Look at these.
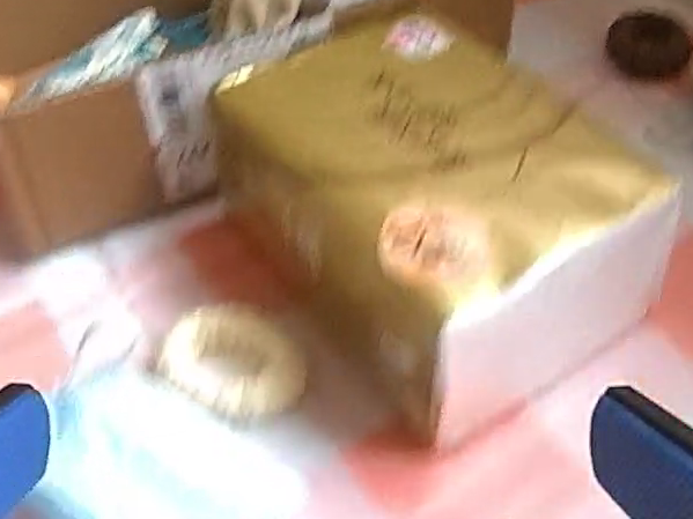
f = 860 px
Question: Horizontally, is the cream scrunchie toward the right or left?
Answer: left

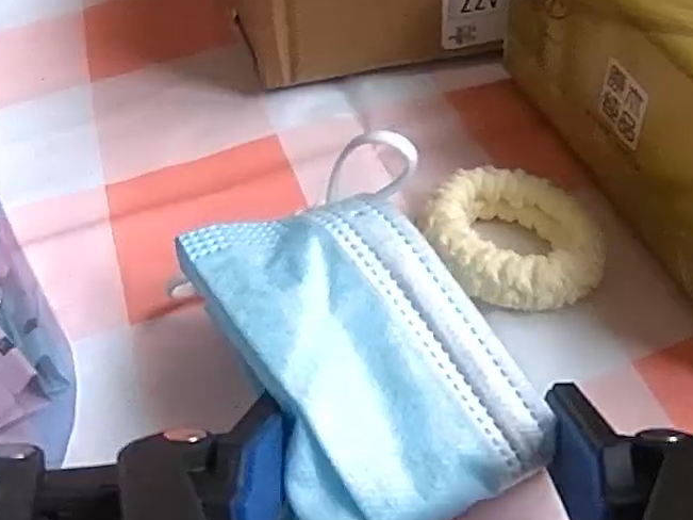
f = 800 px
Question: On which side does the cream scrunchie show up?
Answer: right

